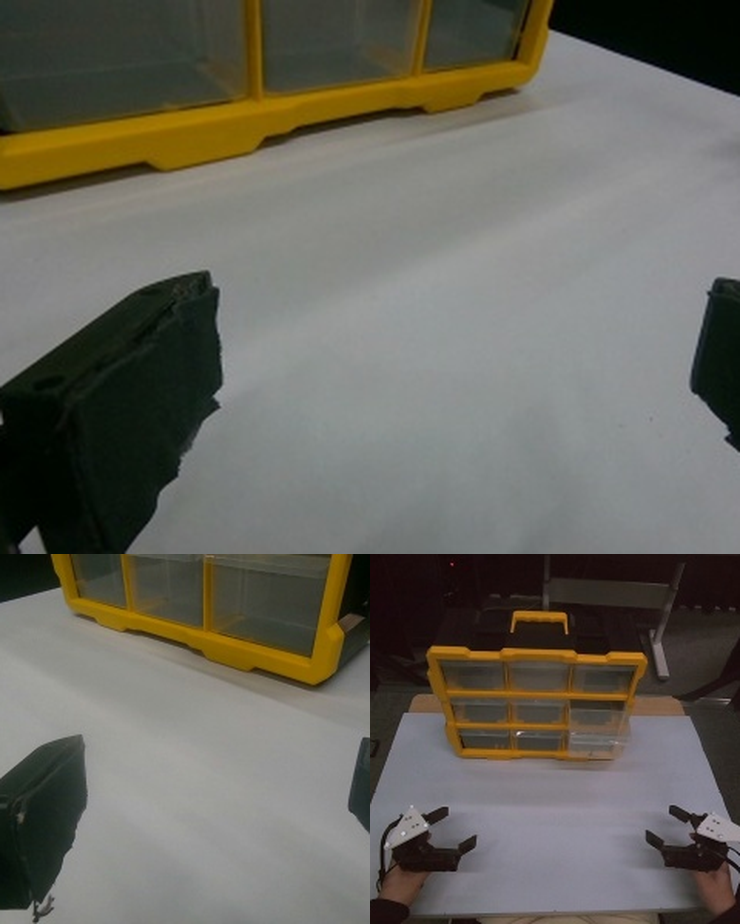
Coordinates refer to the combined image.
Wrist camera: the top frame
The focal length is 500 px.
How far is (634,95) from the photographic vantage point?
46.3 centimetres

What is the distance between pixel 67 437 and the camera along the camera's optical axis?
57 millimetres

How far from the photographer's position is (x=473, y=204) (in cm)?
27.4

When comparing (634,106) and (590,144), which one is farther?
(634,106)

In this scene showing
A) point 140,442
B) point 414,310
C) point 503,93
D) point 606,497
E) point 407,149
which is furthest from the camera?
point 503,93

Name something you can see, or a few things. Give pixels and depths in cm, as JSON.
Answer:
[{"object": "yellow organizer", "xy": [220, 127], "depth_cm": 26.8}, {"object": "white table", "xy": [440, 232], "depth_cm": 25.0}]

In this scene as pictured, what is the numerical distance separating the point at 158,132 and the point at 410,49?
17.5cm

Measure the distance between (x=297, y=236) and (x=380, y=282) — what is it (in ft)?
0.155

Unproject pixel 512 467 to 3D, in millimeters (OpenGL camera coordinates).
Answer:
(45, -60, -156)

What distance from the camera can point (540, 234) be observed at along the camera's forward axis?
259 millimetres

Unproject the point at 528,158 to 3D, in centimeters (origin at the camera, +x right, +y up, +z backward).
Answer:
(10.7, 8.0, -32.9)

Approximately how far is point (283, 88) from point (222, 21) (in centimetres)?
4.9

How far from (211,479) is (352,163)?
0.198m

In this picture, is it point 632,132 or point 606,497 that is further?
point 632,132

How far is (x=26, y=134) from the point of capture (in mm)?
228

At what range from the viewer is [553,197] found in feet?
0.954

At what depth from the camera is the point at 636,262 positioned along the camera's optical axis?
0.249m

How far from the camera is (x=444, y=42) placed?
35.1cm
